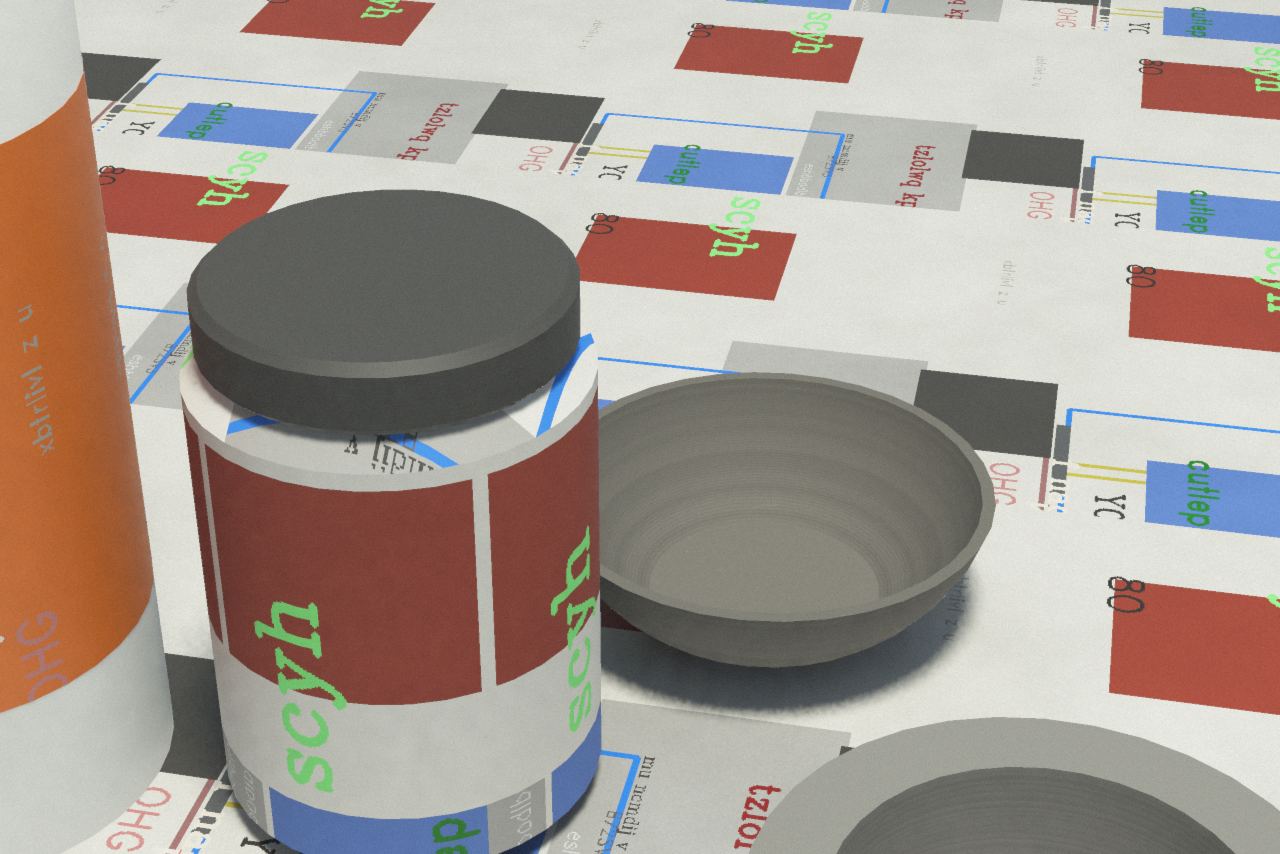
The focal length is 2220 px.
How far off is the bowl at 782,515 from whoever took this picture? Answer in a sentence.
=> Measured from the camera, the bowl at 782,515 is 55.5 cm away.
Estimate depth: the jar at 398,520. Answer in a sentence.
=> As far as I can tell, the jar at 398,520 is 40.1 cm from the camera.
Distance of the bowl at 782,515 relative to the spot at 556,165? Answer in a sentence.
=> The vector from the spot at 556,165 to the bowl at 782,515 has a length of 22.6 cm.
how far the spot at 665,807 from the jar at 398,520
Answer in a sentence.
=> The spot at 665,807 and the jar at 398,520 sit about 10.6 cm from each other.
